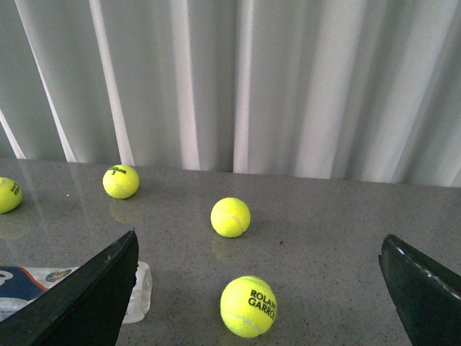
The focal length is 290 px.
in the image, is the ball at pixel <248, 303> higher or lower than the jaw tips lower
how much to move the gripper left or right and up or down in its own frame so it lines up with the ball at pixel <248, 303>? right 0.011 meters / down 0.206 meters
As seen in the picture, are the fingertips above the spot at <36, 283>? yes
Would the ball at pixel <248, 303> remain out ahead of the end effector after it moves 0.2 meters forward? no
